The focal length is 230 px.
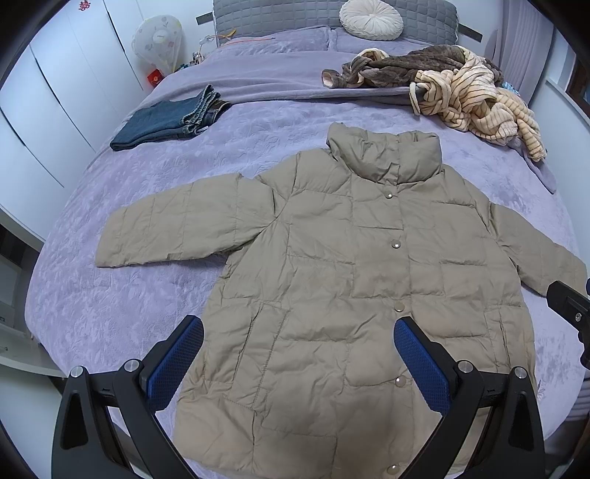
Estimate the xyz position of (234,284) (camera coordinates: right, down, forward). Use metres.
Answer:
(-0.092, 0.048, 0.325)

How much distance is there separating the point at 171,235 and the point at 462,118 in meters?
0.822

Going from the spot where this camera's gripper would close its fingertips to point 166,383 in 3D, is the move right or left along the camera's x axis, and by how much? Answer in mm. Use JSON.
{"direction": "left", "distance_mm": 51}

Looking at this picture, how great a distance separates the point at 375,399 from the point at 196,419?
0.229 m

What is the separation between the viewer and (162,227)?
0.370 metres

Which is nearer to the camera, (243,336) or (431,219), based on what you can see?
(243,336)

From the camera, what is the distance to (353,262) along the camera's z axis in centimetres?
32.5

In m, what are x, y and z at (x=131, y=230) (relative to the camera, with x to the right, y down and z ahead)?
(-0.345, -0.044, 0.384)

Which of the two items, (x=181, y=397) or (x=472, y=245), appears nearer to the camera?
(x=181, y=397)

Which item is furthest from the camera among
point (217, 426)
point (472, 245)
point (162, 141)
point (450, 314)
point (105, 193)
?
point (162, 141)

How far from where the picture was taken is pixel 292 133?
19.03 inches

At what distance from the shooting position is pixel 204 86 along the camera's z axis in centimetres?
62.2

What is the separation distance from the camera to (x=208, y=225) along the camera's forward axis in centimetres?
35.3

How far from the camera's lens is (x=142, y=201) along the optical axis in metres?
0.410

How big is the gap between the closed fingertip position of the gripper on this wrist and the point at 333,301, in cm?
17.5

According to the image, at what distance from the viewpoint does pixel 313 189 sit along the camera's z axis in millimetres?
384

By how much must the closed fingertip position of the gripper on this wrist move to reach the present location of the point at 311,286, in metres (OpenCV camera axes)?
(0.020, 0.014, 0.182)

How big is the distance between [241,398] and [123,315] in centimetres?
27.4

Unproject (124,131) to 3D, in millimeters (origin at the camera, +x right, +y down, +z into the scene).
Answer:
(-643, -450, 577)

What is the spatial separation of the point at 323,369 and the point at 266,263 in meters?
0.169

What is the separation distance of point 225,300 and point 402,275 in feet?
0.848

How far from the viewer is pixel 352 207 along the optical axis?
37.2 centimetres

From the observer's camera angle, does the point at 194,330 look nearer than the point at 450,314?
Yes

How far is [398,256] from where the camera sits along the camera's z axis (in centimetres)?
31.9

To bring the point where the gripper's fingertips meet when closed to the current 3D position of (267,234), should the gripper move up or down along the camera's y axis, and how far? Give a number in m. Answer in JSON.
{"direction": "up", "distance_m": 0.061}

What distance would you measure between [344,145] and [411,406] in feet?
1.404

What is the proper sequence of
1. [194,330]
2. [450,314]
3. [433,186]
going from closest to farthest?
[194,330] → [450,314] → [433,186]
